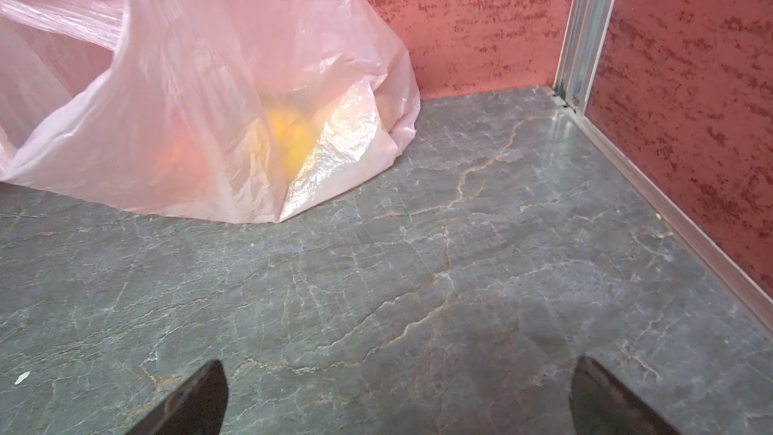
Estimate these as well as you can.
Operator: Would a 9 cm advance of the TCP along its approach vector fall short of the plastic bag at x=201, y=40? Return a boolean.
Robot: True
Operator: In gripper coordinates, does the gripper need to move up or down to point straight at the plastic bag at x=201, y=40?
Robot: Up
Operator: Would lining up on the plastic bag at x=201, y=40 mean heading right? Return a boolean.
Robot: False
